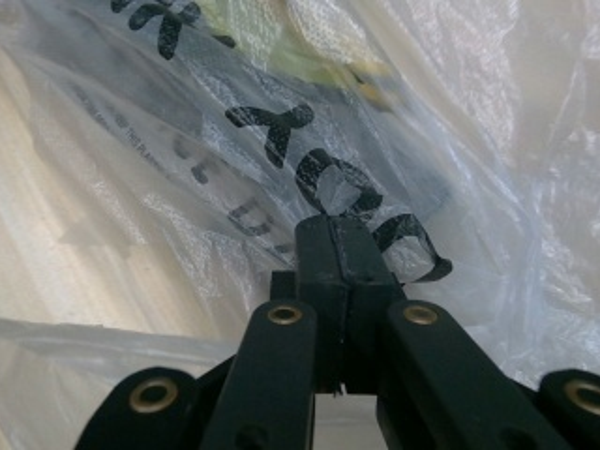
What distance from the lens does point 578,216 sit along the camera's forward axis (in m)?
0.18

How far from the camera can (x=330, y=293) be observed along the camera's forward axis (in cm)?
7.9

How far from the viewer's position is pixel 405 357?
6.4 cm

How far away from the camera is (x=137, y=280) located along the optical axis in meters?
0.17

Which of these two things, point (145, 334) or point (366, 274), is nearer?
point (366, 274)

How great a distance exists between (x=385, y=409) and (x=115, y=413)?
0.156 feet

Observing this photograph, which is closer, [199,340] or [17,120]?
[199,340]

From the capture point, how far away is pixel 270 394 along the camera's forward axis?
0.05 m

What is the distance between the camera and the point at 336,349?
0.265 feet

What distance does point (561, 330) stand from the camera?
16.1 centimetres

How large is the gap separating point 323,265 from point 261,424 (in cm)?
4.0

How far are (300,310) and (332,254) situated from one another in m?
0.02

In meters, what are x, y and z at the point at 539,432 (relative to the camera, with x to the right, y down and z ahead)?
(0.028, 0.024, 0.048)

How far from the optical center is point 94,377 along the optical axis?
148 mm

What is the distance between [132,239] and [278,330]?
0.409 feet

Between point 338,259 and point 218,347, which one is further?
point 218,347

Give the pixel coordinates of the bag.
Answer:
(270, 113)

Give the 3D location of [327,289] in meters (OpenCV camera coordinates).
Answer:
(0.005, 0.012, 0.079)
